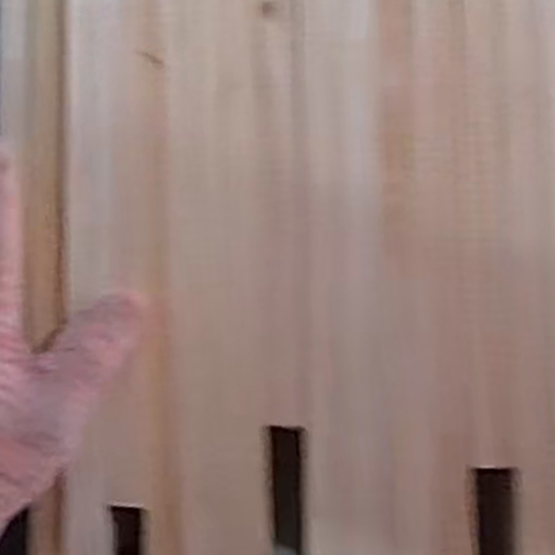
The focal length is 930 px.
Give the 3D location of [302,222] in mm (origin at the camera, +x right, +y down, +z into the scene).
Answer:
(12, -26, 439)

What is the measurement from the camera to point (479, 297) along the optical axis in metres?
0.441

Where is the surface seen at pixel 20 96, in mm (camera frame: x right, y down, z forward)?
(-127, -89, 445)

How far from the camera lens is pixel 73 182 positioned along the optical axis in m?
0.437

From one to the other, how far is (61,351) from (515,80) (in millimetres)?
244

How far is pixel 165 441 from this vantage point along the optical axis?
1.456 ft

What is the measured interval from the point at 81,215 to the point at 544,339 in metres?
0.222

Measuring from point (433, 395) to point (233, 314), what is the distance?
99 millimetres

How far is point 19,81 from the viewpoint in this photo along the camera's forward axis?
0.445 meters

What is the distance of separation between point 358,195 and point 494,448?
129mm

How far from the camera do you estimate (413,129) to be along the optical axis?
0.436 meters

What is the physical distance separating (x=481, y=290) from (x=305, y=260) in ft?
0.270

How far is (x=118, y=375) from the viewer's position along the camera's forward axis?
0.437 meters

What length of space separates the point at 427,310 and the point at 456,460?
0.068 m

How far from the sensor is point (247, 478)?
0.445m

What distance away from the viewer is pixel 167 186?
438 mm

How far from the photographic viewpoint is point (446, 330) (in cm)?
44.1

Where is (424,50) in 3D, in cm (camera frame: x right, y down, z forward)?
(7.0, -10.8, 43.4)
